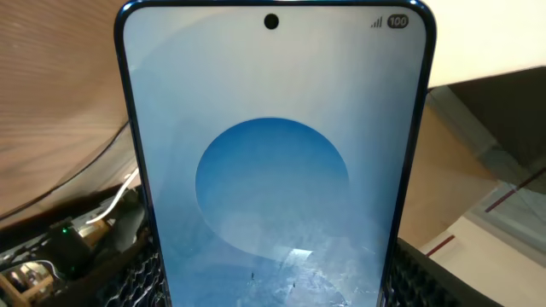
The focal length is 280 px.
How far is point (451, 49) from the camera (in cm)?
57.7
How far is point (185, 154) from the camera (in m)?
0.072
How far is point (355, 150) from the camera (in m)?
0.071
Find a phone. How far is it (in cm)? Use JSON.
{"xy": [275, 86], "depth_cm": 6.6}
